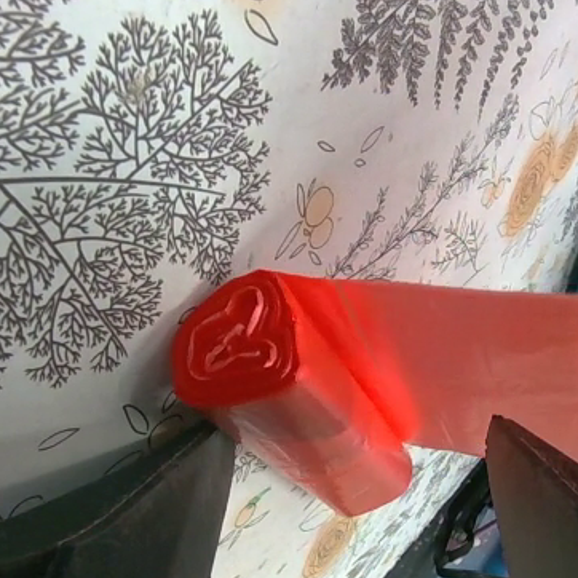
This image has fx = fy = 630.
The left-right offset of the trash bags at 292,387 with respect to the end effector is 1.2 centimetres left.
